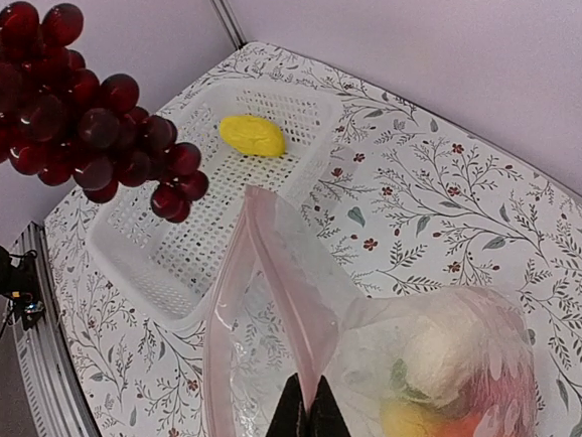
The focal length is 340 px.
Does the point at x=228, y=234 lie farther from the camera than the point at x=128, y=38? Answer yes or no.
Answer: No.
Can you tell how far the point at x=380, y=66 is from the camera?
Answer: 0.533 m.
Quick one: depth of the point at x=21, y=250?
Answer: 0.683 m.
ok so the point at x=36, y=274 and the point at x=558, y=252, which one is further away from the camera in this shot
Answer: The point at x=36, y=274.
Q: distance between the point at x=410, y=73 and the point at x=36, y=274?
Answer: 0.831 m.
